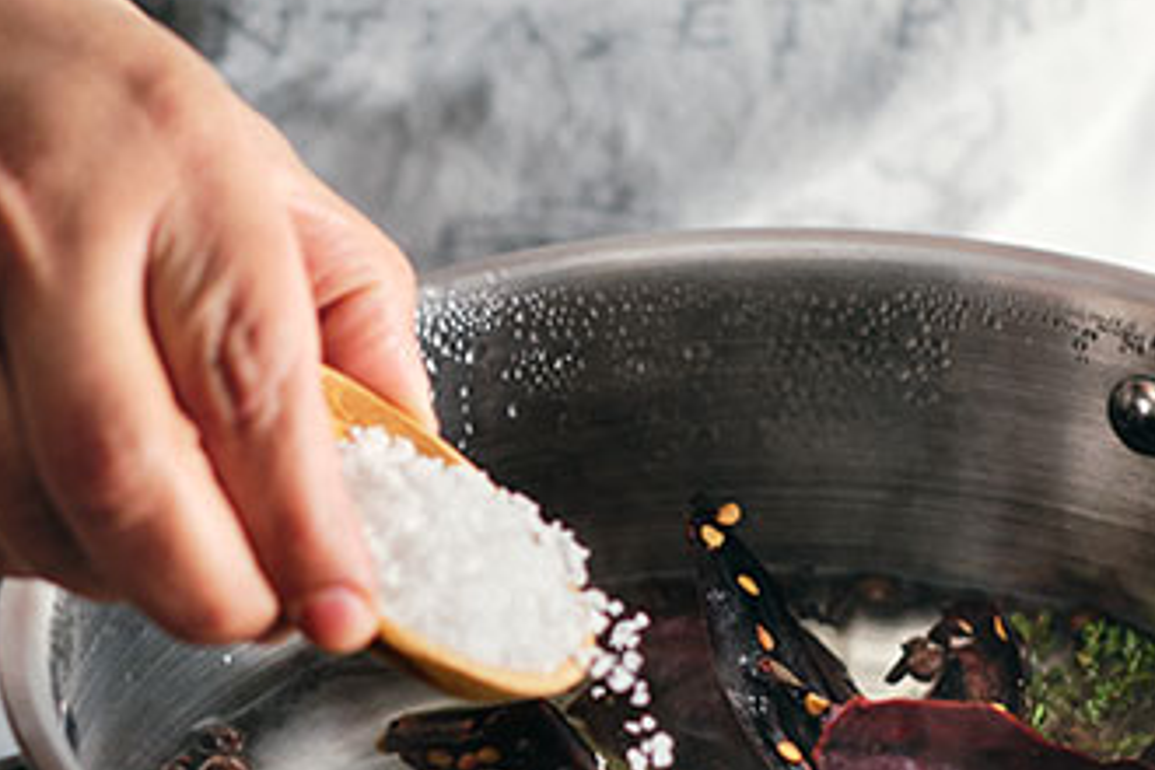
The wooden spoon has a depth from the camera of 23.9 in.
From the viewpoint of this photo, point column 894, row 645 is 29.0 in away.
Point column 694, row 138 and point column 460, row 530 differ in depth, and the closer of them is point column 460, row 530.
